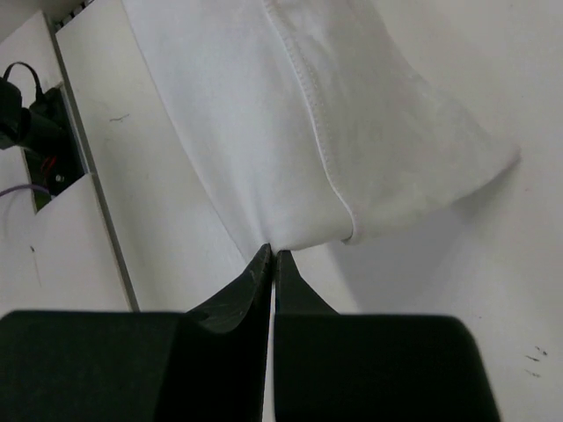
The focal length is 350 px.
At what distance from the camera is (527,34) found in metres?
0.37

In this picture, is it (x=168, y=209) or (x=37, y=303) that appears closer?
(x=168, y=209)

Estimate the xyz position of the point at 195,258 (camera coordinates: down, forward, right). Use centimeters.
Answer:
(6.6, 45.9, -12.5)

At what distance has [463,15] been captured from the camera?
39.9cm

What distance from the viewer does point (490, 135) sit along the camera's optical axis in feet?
1.20

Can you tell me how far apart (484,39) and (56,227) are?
0.66 m

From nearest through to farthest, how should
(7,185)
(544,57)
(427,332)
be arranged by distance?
(427,332) < (544,57) < (7,185)

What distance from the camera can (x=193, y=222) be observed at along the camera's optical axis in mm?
470

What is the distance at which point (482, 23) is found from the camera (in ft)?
1.28

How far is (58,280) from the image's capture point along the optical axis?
0.53 metres

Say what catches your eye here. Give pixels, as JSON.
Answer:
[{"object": "stitched hem", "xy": [315, 115]}]

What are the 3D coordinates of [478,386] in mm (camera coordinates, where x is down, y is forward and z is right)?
(16, 30, 17)

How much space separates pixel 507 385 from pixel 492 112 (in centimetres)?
27.7

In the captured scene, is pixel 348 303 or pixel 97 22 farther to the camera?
pixel 97 22

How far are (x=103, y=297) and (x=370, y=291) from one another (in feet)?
1.23

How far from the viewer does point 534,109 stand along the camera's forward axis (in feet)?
1.17

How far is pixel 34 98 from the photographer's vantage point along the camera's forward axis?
62.3 centimetres

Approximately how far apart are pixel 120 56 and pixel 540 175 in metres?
0.63
